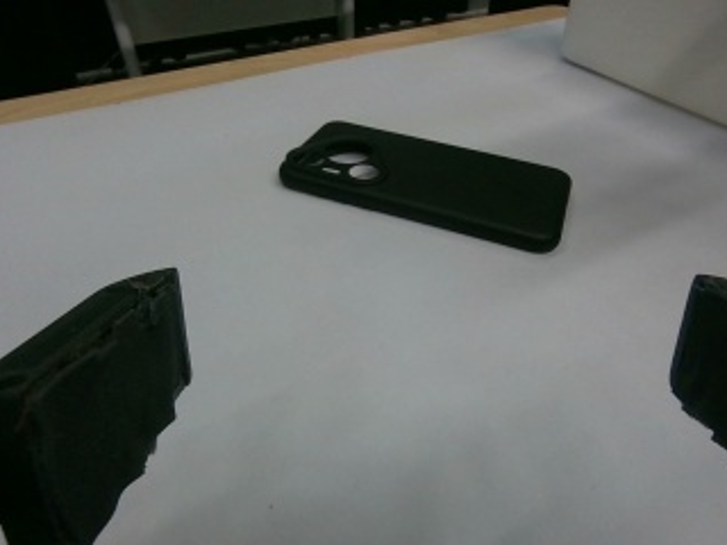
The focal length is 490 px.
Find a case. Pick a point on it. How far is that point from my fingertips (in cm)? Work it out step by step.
Where the fingertips would meet: pixel (428, 301), depth ≈ 11.2 cm
Case: pixel (437, 189), depth ≈ 27.6 cm
Ahead = object depth − fingertip depth = 27.6 − 11.2 = 16.4 cm
Right of the fingertips ≈ 2.0 cm
Down from the fingertips ≈ -5.3 cm
Total distance = √(ahead² + right² + down²) = √(16.4² + 2.0² + (-5.3)²) = 17.4 cm
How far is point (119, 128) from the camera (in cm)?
33.6
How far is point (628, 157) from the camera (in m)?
0.33
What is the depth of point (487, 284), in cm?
23.5
